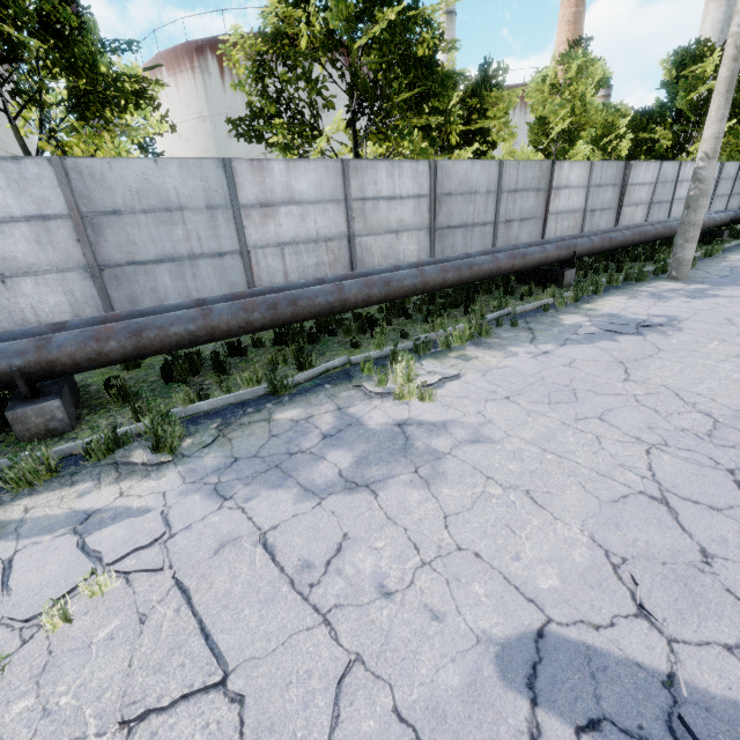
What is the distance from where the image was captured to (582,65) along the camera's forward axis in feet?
53.2

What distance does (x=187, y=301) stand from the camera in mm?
6484

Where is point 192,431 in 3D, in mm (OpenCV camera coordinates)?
(-2303, 803, 4801)

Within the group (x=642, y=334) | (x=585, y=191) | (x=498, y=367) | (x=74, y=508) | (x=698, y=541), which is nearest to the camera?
(x=698, y=541)

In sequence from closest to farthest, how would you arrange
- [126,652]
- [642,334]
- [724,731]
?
[724,731] < [126,652] < [642,334]

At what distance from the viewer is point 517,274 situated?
1205cm

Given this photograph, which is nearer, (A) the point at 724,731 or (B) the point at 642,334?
(A) the point at 724,731

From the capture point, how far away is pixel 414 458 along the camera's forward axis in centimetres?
402

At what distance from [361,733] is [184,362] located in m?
6.04

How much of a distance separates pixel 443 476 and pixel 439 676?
69.2 inches

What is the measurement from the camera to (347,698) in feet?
6.81

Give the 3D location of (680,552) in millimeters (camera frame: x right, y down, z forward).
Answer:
(2319, 1360, 2764)

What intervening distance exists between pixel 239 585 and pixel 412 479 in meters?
1.77

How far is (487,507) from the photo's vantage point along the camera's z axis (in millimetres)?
3307

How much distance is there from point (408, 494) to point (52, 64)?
1275cm

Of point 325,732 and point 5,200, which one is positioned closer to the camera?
point 325,732

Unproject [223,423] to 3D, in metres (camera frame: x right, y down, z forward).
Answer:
(-1.98, 0.73, 5.01)

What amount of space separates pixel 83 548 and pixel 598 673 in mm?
3929

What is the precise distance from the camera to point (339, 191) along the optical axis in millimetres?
9406

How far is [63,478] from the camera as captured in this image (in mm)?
4148

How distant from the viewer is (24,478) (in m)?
3.96

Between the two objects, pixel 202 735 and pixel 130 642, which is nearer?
pixel 202 735

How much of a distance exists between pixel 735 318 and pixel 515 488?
7.50m
